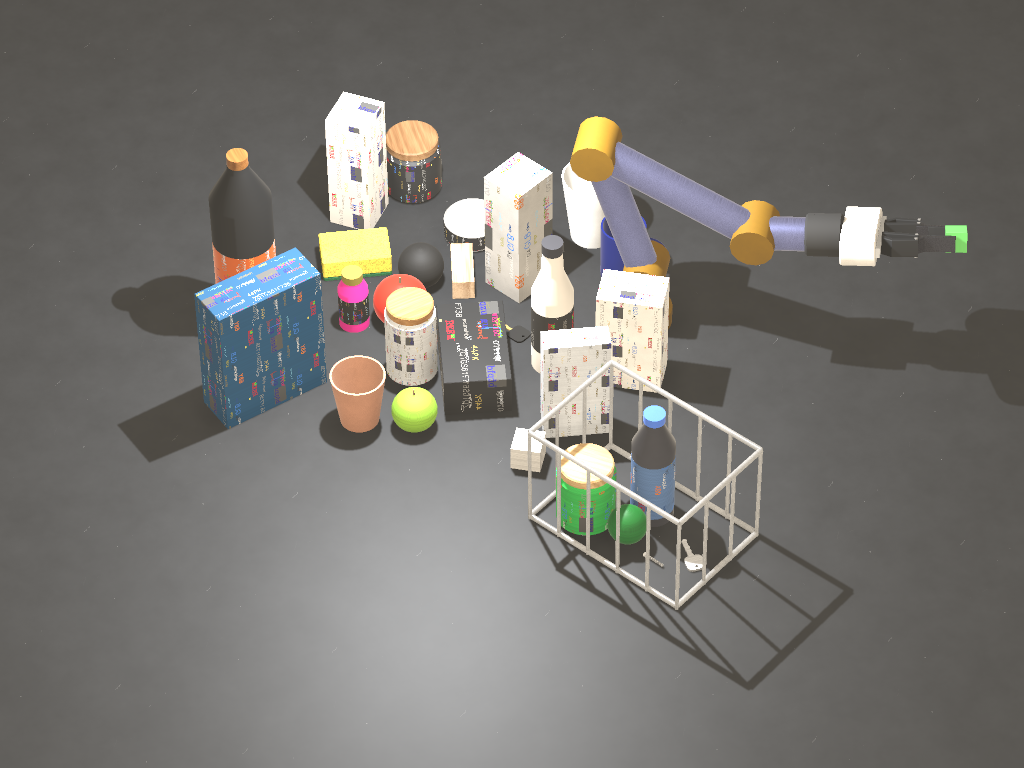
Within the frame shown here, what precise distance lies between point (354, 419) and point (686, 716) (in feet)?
2.230

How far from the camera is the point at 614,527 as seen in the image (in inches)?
207.32

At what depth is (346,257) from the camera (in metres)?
5.645

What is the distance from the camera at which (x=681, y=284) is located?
18.551 ft

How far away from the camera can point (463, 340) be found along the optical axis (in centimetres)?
548.5

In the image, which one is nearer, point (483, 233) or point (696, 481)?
point (696, 481)

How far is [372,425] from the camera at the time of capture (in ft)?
17.873

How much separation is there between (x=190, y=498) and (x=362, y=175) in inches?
23.24

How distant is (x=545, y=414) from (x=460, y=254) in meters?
0.359

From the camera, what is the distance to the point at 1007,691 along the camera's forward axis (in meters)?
5.109

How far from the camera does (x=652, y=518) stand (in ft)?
17.409

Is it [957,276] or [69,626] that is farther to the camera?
[957,276]

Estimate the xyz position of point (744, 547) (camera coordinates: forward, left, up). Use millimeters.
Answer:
(5285, -314, -221)

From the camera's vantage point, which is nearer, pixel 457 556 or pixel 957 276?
pixel 457 556

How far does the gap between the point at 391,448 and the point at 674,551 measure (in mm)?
433

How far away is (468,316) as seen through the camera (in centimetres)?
551.9

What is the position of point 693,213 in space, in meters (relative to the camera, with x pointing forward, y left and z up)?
(5.388, -0.250, 0.235)
